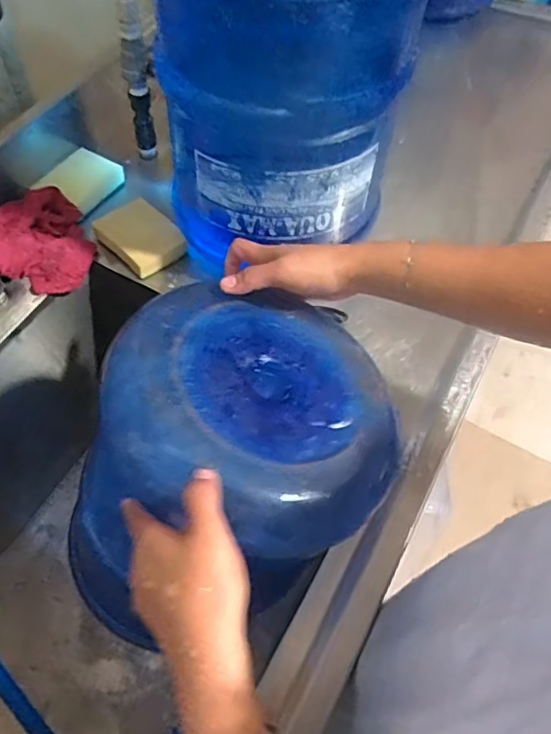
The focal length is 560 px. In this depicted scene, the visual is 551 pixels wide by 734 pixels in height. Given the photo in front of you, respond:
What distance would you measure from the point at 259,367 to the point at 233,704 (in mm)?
249

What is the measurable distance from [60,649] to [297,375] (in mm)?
576

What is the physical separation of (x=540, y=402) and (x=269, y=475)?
1.332 meters

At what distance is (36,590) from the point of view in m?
0.800

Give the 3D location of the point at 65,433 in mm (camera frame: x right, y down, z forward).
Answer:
(-348, 110, 905)

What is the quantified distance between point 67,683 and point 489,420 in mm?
1231

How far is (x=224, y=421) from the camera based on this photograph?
410mm

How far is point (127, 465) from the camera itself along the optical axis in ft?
1.315

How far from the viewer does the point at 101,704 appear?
2.370ft

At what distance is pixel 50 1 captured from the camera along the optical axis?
0.914 m

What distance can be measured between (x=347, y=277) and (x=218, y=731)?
0.334m

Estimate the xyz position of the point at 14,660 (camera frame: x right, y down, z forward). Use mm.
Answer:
(-362, 408, 746)

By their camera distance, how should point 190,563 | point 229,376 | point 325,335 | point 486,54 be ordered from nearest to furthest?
point 190,563 < point 229,376 < point 325,335 < point 486,54

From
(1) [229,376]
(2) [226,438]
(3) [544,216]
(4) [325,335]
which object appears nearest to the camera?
(2) [226,438]

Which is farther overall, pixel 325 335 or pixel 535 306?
pixel 325 335

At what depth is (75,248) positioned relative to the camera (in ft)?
2.195

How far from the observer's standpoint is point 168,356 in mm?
429

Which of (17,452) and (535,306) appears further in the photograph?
(17,452)

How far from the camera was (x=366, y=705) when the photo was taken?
425 mm

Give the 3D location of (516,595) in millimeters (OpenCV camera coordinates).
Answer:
(123, 118, 296)

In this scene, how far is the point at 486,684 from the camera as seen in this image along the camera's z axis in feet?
0.871

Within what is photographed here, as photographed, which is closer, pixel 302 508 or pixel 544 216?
pixel 302 508

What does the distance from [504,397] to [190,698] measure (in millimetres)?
1420
